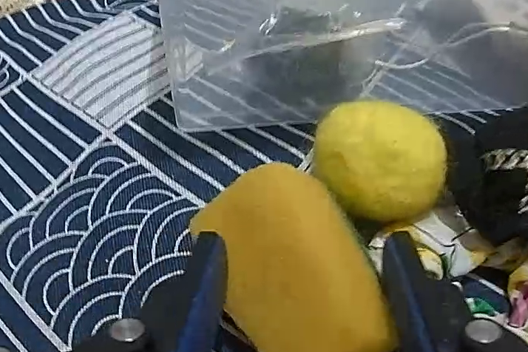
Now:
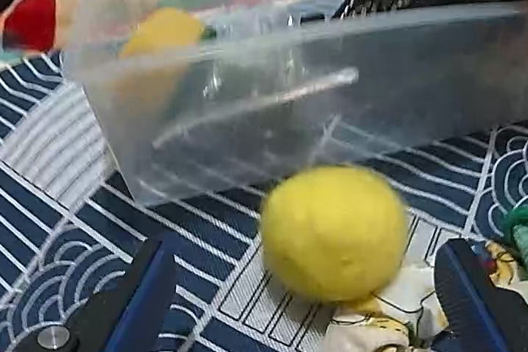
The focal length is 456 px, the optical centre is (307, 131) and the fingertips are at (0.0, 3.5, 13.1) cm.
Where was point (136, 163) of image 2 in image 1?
[182, 91]
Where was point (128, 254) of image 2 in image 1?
[166, 174]
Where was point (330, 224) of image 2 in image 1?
[386, 144]
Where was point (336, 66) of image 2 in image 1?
[386, 14]
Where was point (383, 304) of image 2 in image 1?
[422, 233]
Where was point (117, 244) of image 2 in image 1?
[155, 163]
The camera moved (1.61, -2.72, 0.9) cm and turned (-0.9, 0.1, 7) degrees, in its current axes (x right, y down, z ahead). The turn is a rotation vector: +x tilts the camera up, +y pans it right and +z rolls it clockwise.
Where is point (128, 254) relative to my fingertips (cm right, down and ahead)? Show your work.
Match in image 1: (166, 174)
Lens distortion: too large to triangulate
Depth by eye ≈ 16.3 cm
Right of the camera ≈ -7.0 cm
Down from the camera ≈ 4.8 cm
Offset = (right, down, depth) - fingertips = (-7.0, 4.8, 16.3) - (0.0, 3.5, 13.1) = (-7.0, 1.3, 3.2) cm
Between the fingers? no
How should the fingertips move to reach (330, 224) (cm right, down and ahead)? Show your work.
Match in image 1: (386, 144)
Lens distortion: small
Corrected for the turn = (386, 144) rotated by (0.9, -0.1, -7) degrees = (386, 127)
Parallax in y = 127 - 224 = -97 px
Pixels from centre = 127 - 131 = -4 px
Depth = (focal length * move down - pixels from centre * move ahead) / parallax = (456 * (-2.72) - (-4) * 0.9) / (-97) = (-1240.32 - (-3.6)) / (-97) = -1236.72 / (-97) = 12.7 cm
Right of the camera = (x - centre x) * depth / focal length = (330 - 307) * 12.7 / 456 = 0.6 cm
Down from the camera = (y - centre y) * depth / focal length = (224 - 131) * 12.7 / 456 = 2.6 cm
Offset = (right, down, depth) - fingertips = (0.6, 2.6, 12.7) - (0.0, 3.5, 13.1) = (0.6, -0.9, -0.4) cm
Between the fingers? yes
